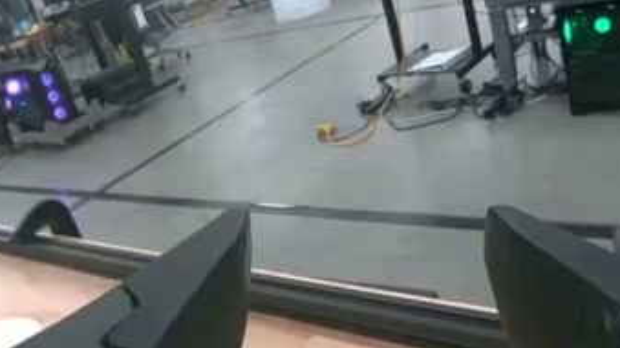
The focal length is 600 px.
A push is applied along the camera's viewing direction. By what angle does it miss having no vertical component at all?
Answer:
24°
